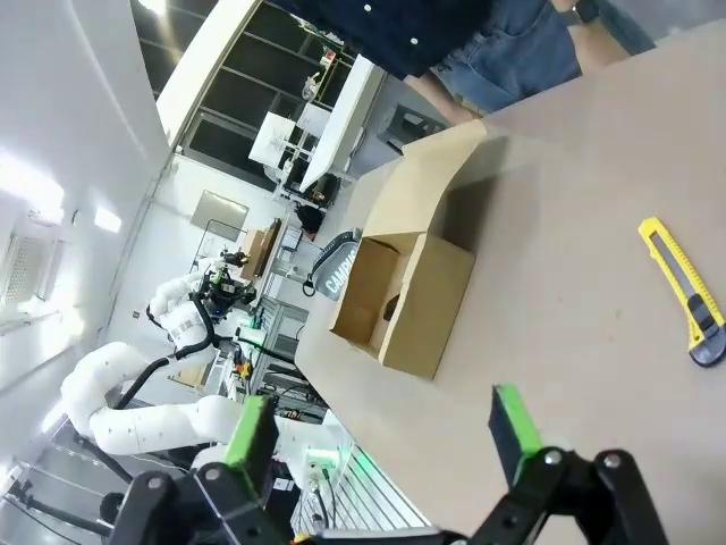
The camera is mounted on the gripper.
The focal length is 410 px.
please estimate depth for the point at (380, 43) About 65.4 cm.
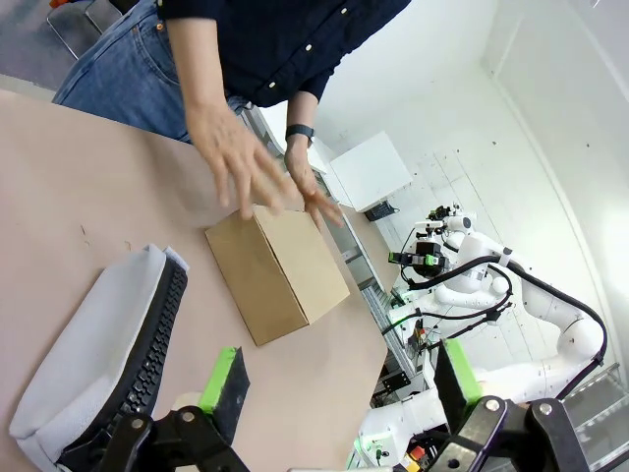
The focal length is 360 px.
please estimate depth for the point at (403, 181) About 217.2 cm.
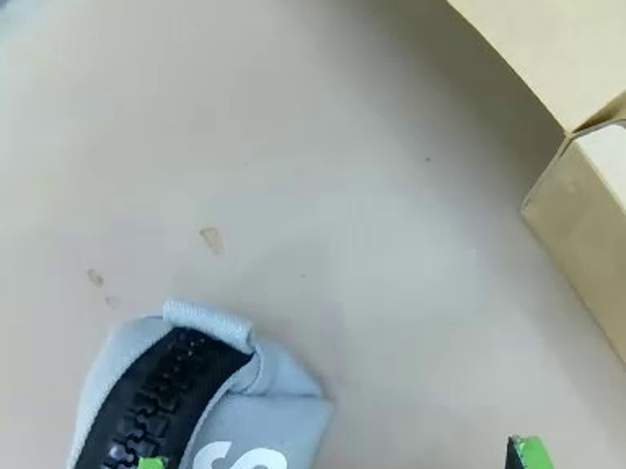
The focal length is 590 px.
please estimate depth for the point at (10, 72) About 30.2 cm.
